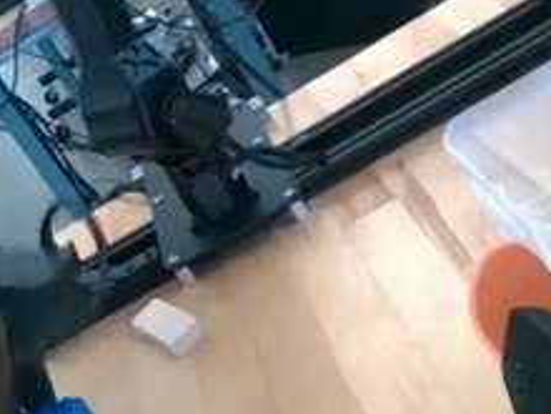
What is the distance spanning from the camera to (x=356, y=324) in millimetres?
536

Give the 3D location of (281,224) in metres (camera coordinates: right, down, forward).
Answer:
(0.003, 0.014, 0.661)

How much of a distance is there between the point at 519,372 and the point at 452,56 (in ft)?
2.043

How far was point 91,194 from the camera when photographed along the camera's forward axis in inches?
80.17

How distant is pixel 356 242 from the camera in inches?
23.68

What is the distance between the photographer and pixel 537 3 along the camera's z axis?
70.0 centimetres

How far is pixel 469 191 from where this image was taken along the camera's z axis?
588 millimetres

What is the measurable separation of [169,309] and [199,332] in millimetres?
36

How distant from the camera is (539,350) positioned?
10.3 centimetres

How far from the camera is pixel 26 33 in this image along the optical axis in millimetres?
1764

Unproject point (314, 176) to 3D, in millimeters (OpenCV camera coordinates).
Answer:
(29, -25, 667)

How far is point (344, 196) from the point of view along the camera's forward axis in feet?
2.145

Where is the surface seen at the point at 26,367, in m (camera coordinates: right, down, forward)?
(-0.157, 0.100, 0.496)

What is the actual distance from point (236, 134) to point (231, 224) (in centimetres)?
10.2

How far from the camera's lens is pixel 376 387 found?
48.9 cm

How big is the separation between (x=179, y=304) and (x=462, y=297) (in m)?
0.230

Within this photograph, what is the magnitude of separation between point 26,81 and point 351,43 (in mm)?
1101
